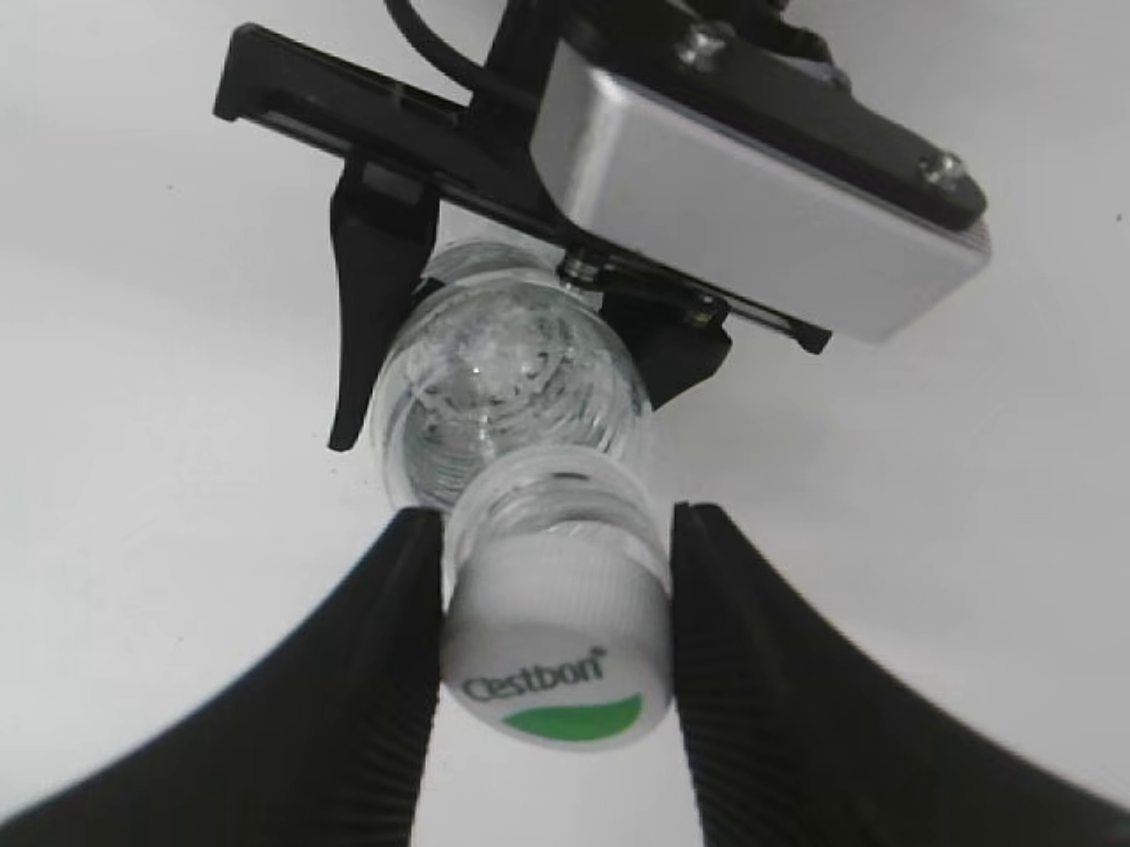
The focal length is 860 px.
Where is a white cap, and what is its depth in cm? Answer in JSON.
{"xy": [558, 625], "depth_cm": 10.3}
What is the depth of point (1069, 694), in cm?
32.9
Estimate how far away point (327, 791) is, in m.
0.064
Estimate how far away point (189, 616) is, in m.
0.288
